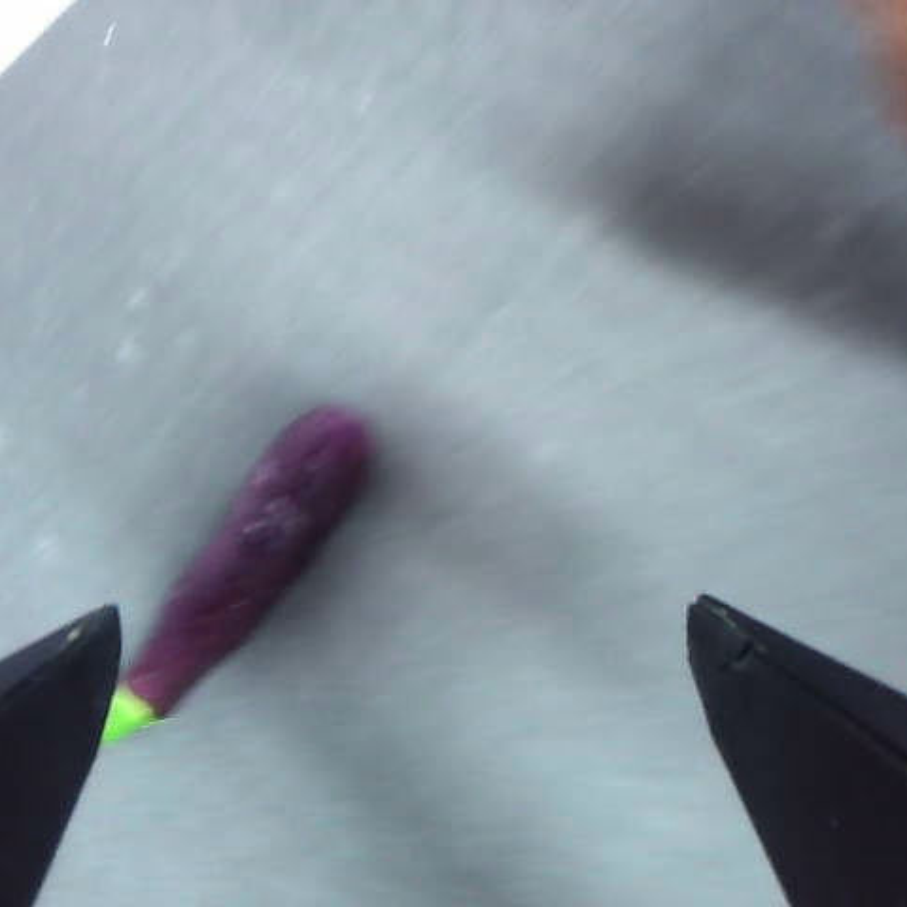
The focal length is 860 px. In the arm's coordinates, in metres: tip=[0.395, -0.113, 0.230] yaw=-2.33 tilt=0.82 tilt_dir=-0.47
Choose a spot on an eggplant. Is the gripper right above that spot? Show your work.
Eggplant: at (250, 556)
Where the gripper would land: (577, 752)
Gap right in the picture ≈ -0.120 m
Gap up in the picture ≈ 0.075 m
Picture right, in the arm's axes = (cos(yaw), sin(yaw)) = (cos(-2.33), sin(-2.33)) = (-0.688, -0.725)
Picture up, in the arm's axes = (-sin(yaw), cos(yaw)) = (0.725, -0.688)
Move = gap right · picture right + gap up · picture up = -0.120 · (-0.688, -0.725) + 0.075 · (0.725, -0.688) = (0.137, 0.035) m
Target = tip + move = (0.395, -0.113) + (0.137, 0.035) = (0.532, -0.078) m
Length of the move = √(0.137² + 0.035²) = 0.141 m
Lined up (within 0.02 m)? 0.141 ≥ 0.02, so no
